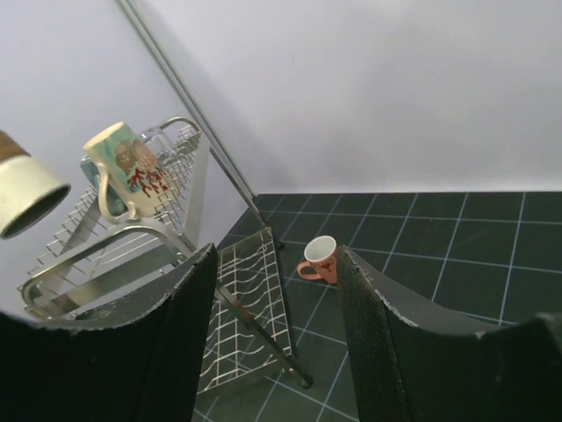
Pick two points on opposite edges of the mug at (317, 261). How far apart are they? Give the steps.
Physical size ≈ 9.0 cm
Edge pixels: (317, 237), (317, 279)
Size in pixels = 279 - 237 = 42 px
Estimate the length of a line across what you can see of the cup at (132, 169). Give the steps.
Physical size ≈ 9.0 cm
Edge pixels: (99, 178), (158, 163)
Size in pixels = √((158 - 99)² + (178 - 163)²) = 61 px
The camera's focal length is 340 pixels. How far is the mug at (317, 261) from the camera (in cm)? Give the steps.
Depth = focal length × physical size / size in pixels = 340 × 9.0 / 42 = 72.9 cm
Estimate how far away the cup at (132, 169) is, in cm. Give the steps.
Depth = focal length × physical size / size in pixels = 340 × 9.0 / 61 = 50.2 cm
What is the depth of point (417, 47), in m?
0.616
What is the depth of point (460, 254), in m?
0.642
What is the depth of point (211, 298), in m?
0.137
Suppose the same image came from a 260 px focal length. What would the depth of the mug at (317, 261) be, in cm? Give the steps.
Depth = focal length × physical size / size in pixels = 260 × 9.0 / 42 = 55.7 cm
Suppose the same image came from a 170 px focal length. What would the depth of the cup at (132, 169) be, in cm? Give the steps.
Depth = focal length × physical size / size in pixels = 170 × 9.0 / 61 = 25.1 cm
